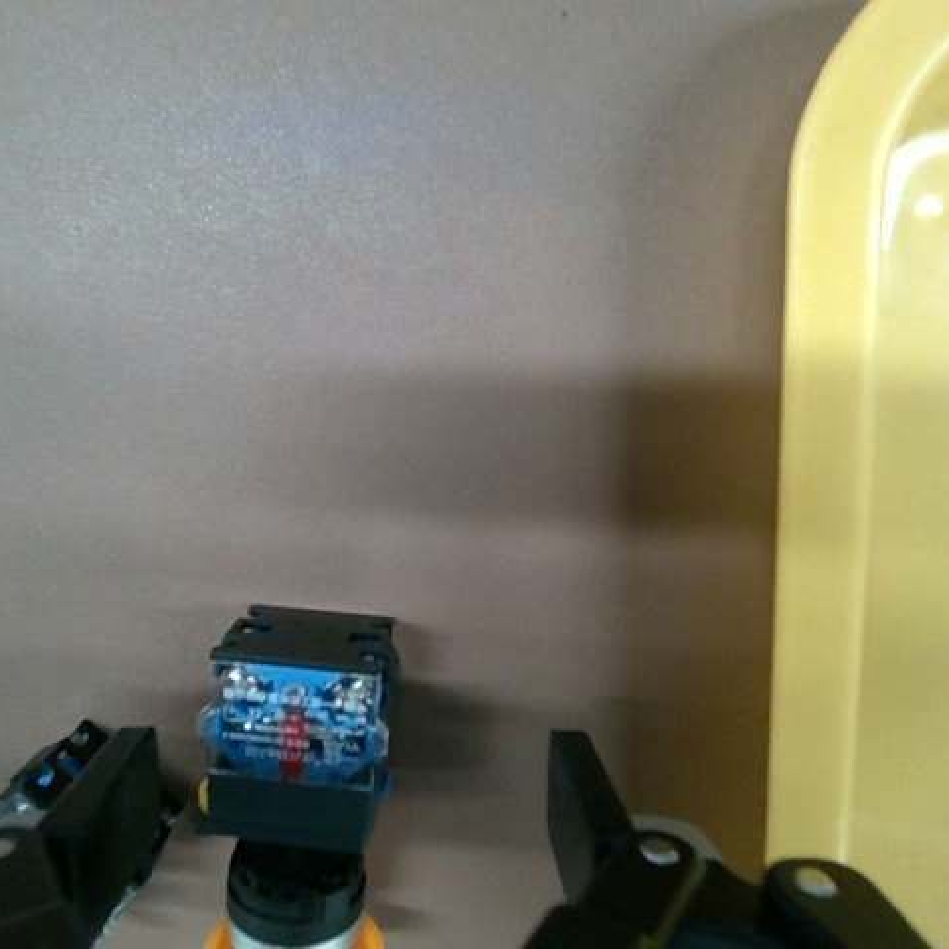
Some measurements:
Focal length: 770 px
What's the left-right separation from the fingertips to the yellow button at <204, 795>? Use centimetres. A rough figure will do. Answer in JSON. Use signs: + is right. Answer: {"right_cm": -3}
